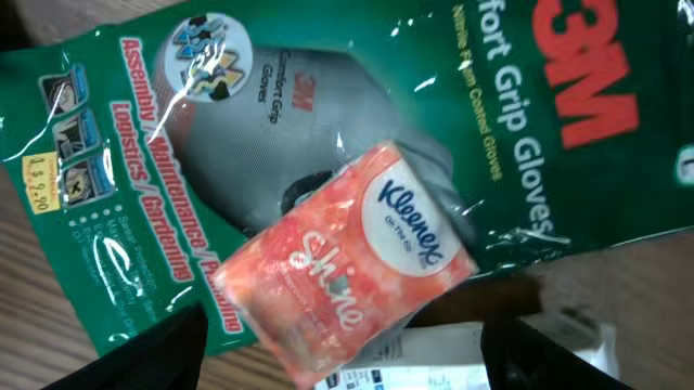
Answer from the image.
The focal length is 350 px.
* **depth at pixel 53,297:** 152 mm.
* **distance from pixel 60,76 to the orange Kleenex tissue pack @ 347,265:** 125 mm.
